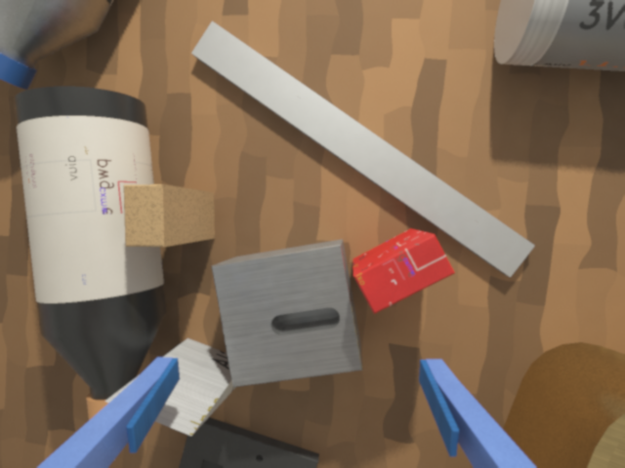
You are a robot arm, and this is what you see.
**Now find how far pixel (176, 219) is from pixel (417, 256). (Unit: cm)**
~12 centimeters

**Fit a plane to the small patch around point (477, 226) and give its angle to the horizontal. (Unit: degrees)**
~0°

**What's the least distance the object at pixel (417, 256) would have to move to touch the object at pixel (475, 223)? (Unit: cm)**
~1 centimeter

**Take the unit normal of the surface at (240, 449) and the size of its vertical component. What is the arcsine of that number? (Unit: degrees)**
~90°

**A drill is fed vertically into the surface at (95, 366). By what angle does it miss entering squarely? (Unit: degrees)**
~31°

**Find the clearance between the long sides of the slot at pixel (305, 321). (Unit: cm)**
~1 centimeter

